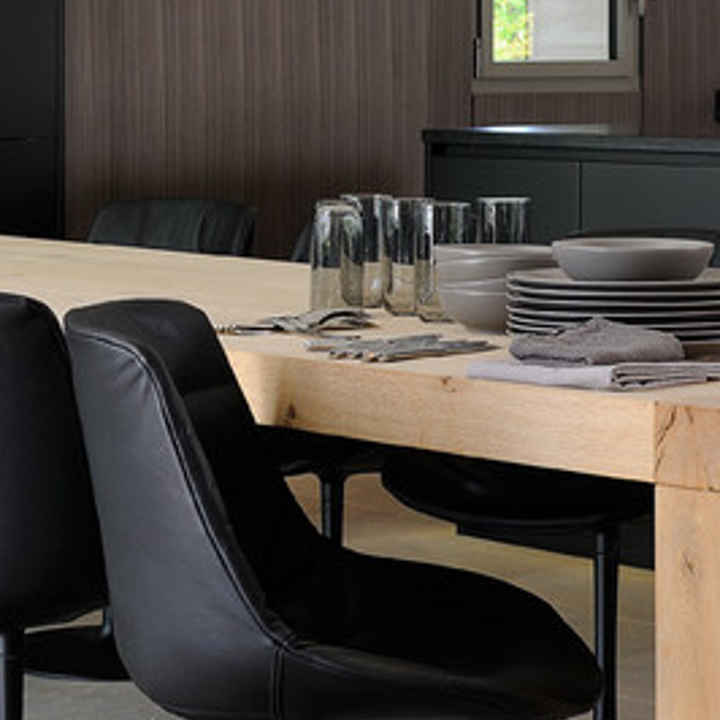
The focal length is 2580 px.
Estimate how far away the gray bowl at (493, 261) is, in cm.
335.0
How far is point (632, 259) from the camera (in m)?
3.057
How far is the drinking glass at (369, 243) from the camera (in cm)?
349.6
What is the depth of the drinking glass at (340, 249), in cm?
349.2
